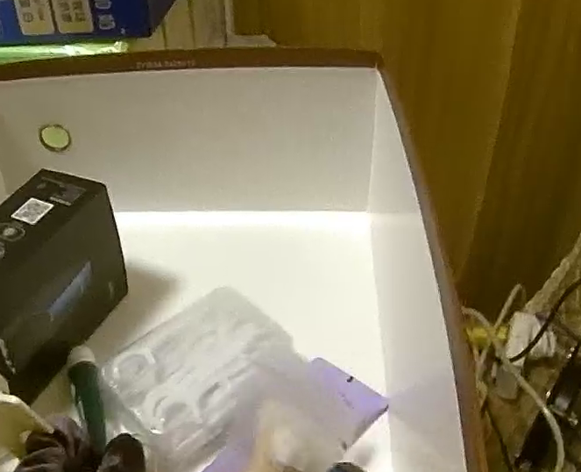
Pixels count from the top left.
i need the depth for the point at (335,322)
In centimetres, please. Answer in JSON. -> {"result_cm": 35.7}
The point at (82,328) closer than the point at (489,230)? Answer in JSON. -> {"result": true}
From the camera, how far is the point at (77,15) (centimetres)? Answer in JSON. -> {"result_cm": 40.3}
